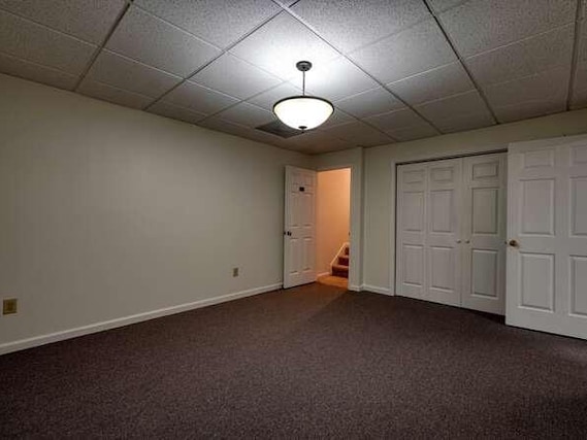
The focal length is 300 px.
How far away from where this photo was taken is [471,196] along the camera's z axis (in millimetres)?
3859

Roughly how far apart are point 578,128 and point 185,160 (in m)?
4.39

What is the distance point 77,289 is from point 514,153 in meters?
4.76

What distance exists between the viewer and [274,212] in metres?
4.77

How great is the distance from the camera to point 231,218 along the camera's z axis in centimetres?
420

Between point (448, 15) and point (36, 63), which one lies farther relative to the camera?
point (36, 63)

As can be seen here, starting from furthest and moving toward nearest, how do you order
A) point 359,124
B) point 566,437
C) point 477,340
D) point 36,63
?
point 359,124, point 477,340, point 36,63, point 566,437

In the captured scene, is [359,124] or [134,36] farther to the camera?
[359,124]

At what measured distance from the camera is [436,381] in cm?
212

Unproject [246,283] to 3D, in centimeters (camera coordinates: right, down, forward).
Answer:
(-69, 94, 437)

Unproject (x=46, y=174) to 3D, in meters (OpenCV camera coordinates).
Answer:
(-2.25, -0.42, 2.74)

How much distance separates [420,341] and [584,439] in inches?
50.7

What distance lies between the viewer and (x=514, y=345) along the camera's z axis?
107 inches

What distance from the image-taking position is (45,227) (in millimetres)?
2734

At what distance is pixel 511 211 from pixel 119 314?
14.5ft

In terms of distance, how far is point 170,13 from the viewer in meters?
1.75

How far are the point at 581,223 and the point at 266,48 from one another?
3.38 m

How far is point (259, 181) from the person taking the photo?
4.56 m

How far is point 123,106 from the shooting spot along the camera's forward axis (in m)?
3.18

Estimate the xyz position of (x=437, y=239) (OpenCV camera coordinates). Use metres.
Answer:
(2.04, 0.28, 4.14)

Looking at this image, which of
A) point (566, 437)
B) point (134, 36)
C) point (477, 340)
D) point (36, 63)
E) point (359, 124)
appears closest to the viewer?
point (566, 437)

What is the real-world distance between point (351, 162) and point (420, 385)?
347cm

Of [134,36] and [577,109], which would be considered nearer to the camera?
[134,36]
